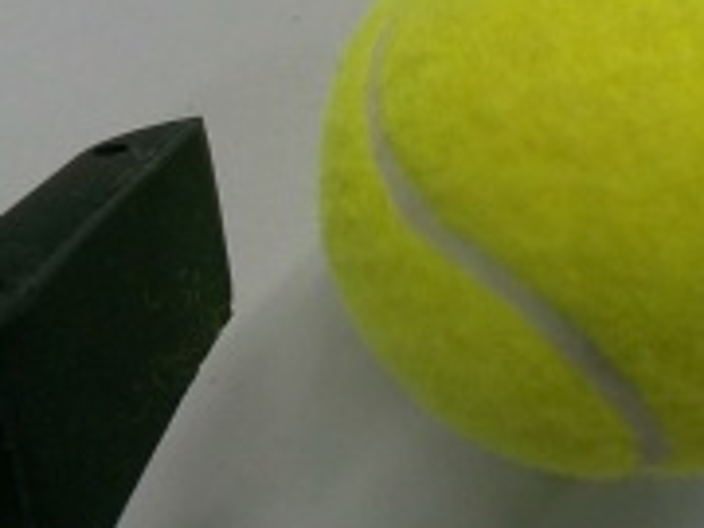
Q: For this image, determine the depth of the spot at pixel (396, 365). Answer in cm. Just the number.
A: 8.8
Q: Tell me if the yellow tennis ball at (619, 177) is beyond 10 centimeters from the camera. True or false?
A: false
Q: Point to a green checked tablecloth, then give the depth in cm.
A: no green checked tablecloth in this image
